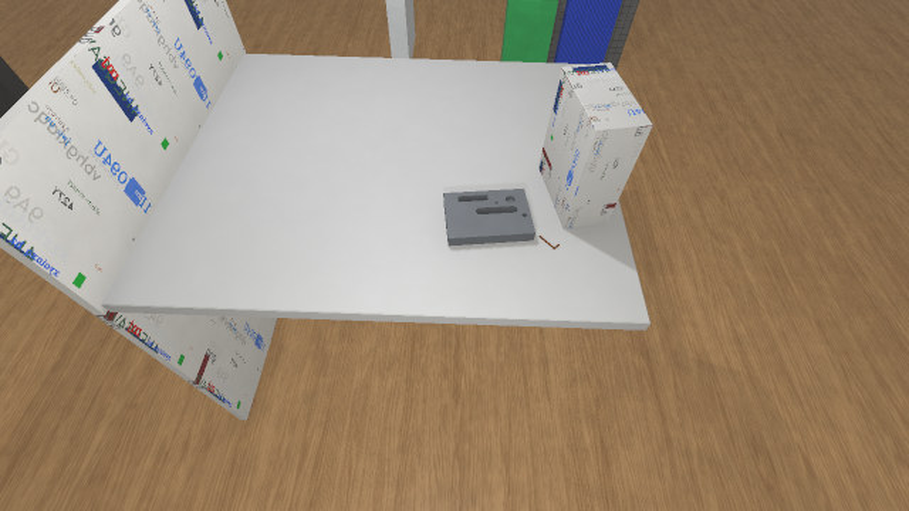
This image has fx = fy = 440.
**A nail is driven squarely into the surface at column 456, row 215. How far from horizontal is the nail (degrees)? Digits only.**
90

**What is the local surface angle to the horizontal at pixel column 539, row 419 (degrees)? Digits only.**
0

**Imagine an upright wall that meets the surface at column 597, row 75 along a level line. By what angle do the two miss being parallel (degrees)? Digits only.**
90

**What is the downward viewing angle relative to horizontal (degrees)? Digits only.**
54

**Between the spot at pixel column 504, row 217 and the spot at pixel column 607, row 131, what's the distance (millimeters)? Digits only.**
258

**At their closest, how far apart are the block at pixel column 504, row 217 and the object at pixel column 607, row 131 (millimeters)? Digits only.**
58

